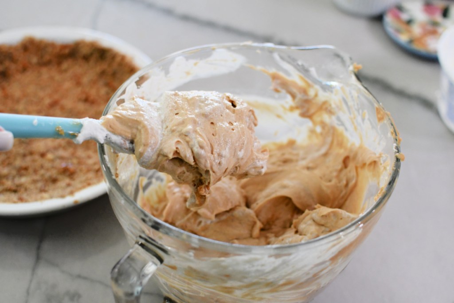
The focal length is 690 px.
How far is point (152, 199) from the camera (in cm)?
61.4
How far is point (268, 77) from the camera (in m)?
0.63
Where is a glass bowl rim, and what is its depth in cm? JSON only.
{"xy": [238, 246], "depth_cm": 43.7}
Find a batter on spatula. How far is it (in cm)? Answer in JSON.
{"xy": [192, 138], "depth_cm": 47.1}
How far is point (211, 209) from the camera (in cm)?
55.5
